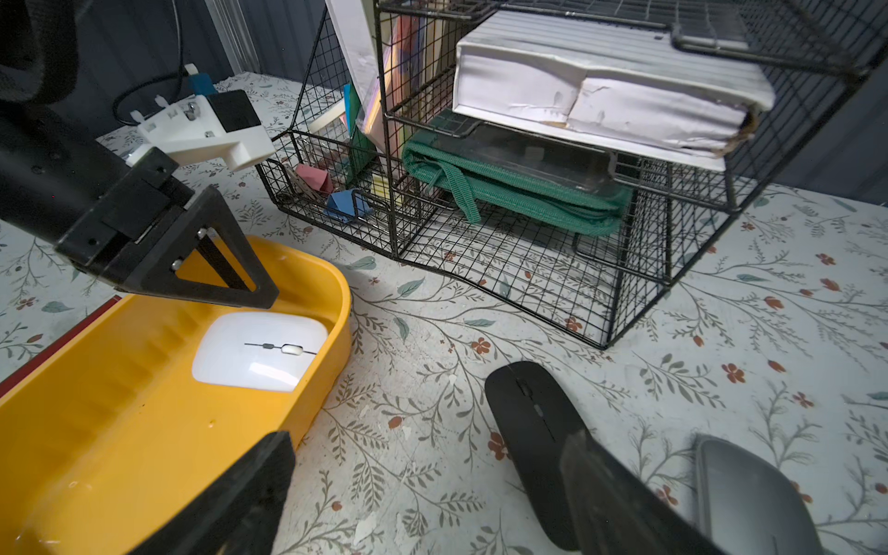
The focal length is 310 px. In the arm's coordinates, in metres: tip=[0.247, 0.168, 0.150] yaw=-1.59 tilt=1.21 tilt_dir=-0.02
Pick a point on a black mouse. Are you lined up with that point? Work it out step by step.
Black mouse: pixel (523, 408)
Where the gripper would land if lowered straight down: (433, 517)
Gap right in the image ≈ 0.065 m
Gap up in the image ≈ 0.058 m
Image right, in the arm's axes = (cos(yaw), sin(yaw)) = (cos(-1.59), sin(-1.59)) = (-0.019, -1.000)
Image up, in the arm's axes = (-sin(yaw), cos(yaw)) = (1.000, -0.019)
Move = gap right × image right + gap up × image up = 0.065 × (-0.019, -1.000) + 0.058 × (1.000, -0.019) = (0.057, -0.066) m
New position = tip + move = (0.247, 0.168) + (0.057, -0.066) = (0.304, 0.102) m
Distance to move = √(0.057² + (-0.066)²) = 0.087 m
Lined up (within 0.02 m)? 0.087 ≥ 0.02, so no
